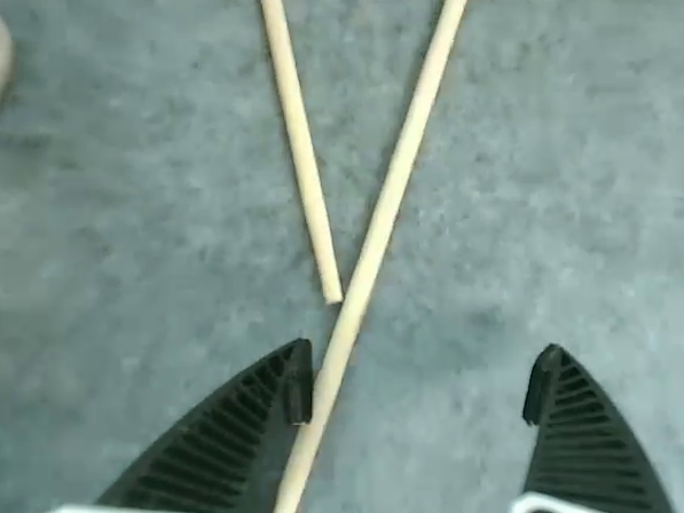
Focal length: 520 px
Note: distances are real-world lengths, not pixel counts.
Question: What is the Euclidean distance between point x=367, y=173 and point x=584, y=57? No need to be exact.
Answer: I get 78 millimeters.

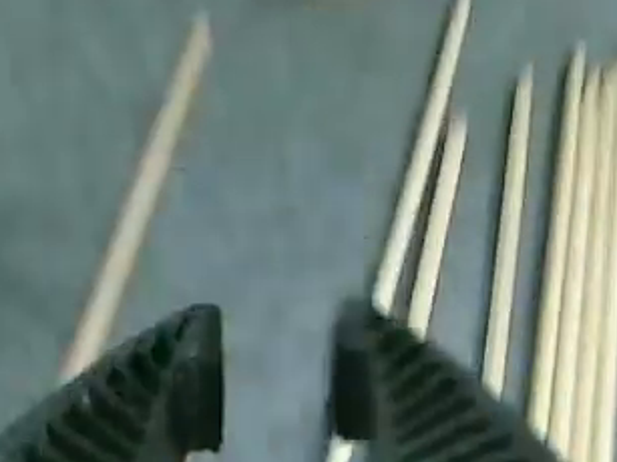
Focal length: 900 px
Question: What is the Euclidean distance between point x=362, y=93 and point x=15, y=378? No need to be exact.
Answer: I get 141 millimeters.

